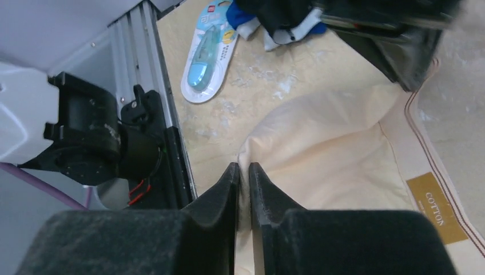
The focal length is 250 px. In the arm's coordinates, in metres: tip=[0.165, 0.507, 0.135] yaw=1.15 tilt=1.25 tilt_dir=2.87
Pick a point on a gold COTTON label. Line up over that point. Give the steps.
Gold COTTON label: pixel (433, 203)
Where the gripper would land: (294, 190)
Offset right in the image ~ 0.119 m
Offset up in the image ~ -0.017 m
Image right, in the arm's axes = (cos(yaw), sin(yaw)) = (cos(1.15), sin(1.15)) = (0.408, 0.913)
Image up, in the arm's axes = (-sin(yaw), cos(yaw)) = (-0.913, 0.408)
Move = offset right * image right + offset up * image up = 0.119 * (0.408, 0.913) + (-0.017) * (-0.913, 0.408) = (0.064, 0.102) m
New position = tip + move = (0.165, 0.507) + (0.064, 0.102) = (0.229, 0.609) m
Distance to move = sqrt(0.064**2 + 0.102**2) = 0.120 m
Lined up to begin with (within 0.02 m)? 0.120 >= 0.02, so no
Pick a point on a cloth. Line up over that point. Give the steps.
Cloth: pixel (245, 23)
Where the gripper would land: (294, 190)
Offset right in the image ~ -0.044 m
Offset up in the image ~ 0.211 m
Image right, in the arm's axes = (cos(yaw), sin(yaw)) = (cos(1.15), sin(1.15)) = (0.408, 0.913)
Image up, in the arm's axes = (-sin(yaw), cos(yaw)) = (-0.913, 0.408)
Move = offset right * image right + offset up * image up = -0.044 * (0.408, 0.913) + 0.211 * (-0.913, 0.408) = (-0.211, 0.046) m
New position = tip + move = (0.165, 0.507) + (-0.211, 0.046) = (-0.046, 0.553) m
Distance to move = sqrt((-0.211)**2 + 0.046**2) = 0.216 m
Lined up to begin with (within 0.02 m)? 0.216 >= 0.02, so no
